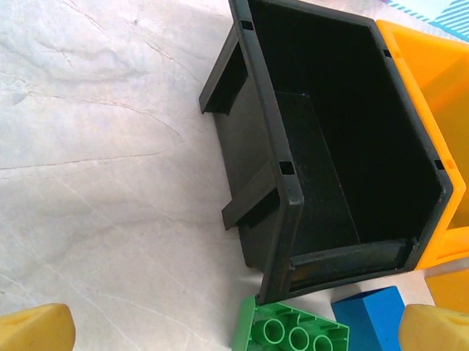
Q1. Tap the single blue brick @ <374, 324> on its left side, camera view. Does the single blue brick @ <374, 324> end up closer or farther, relative to the green brick @ <292, 338>?
A: closer
B: farther
A1. B: farther

Q2. In the camera view, is neither 'the gripper is right of the single blue brick @ <374, 324>' nor 'the single blue brick @ <374, 324> is left of the gripper' false?
A: no
B: yes
A2. A: no

